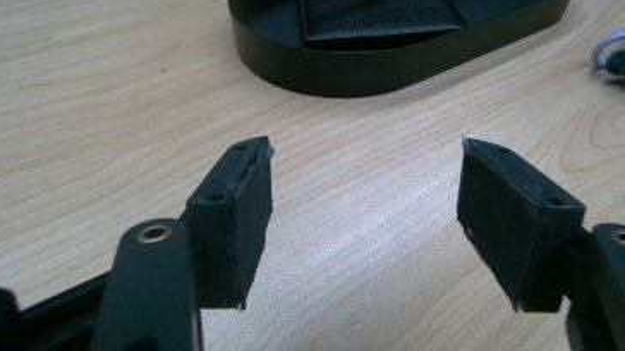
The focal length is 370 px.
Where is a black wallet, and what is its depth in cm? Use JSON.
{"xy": [387, 11], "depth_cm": 25.9}
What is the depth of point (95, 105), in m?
0.216
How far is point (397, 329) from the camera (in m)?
0.133
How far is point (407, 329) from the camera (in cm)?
13.3
